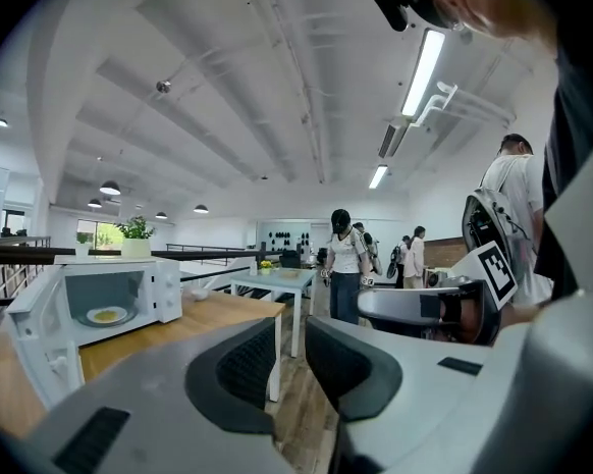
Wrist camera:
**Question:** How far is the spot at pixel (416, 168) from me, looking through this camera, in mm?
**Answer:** 3380

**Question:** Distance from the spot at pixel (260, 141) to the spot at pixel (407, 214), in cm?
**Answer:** 488.8

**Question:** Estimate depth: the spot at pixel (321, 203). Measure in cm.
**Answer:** 508.9

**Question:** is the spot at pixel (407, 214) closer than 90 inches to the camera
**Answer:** No

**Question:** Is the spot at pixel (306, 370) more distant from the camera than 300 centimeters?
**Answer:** No

